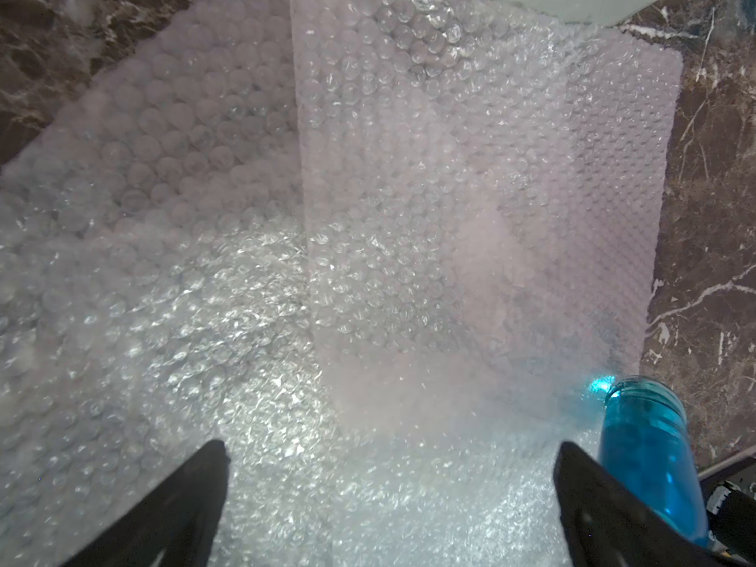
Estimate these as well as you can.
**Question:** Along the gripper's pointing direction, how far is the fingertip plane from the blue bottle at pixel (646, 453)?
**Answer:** 0.088 m

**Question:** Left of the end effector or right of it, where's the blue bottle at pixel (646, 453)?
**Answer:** Right

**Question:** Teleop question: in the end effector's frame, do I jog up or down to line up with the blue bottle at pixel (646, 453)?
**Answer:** Down

